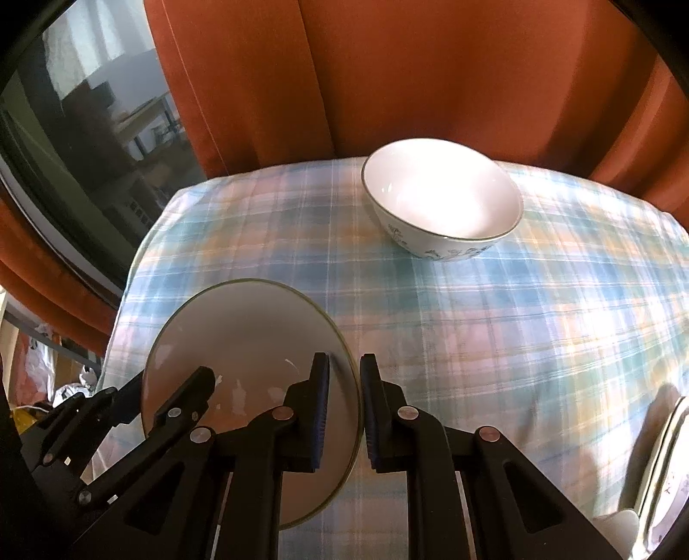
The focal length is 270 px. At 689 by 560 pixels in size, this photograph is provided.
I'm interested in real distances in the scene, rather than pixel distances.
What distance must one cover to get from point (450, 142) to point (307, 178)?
161mm

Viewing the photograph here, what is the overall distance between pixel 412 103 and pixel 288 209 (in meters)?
0.186

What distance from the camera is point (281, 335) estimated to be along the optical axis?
13.5 centimetres

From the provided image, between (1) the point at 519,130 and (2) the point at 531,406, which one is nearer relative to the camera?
(2) the point at 531,406

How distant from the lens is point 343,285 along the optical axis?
0.216m

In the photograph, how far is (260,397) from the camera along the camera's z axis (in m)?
0.149

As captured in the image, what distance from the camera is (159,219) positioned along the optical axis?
28.4 centimetres

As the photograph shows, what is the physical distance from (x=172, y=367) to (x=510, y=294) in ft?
0.846

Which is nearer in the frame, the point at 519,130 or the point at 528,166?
the point at 519,130

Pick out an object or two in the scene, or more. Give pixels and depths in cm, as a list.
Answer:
- held bowl (245,331): 13.9 cm

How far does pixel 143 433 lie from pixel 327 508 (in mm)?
168

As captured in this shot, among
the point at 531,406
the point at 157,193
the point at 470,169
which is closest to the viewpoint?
the point at 531,406

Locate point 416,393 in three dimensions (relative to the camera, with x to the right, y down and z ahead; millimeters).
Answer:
(51, 68, 170)

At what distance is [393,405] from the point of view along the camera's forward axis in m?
0.082

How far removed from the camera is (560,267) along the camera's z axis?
206 mm

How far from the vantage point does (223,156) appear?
0.307 meters

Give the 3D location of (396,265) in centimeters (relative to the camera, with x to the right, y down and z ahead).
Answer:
(4.6, -2.5, 22.1)

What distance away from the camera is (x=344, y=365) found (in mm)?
109
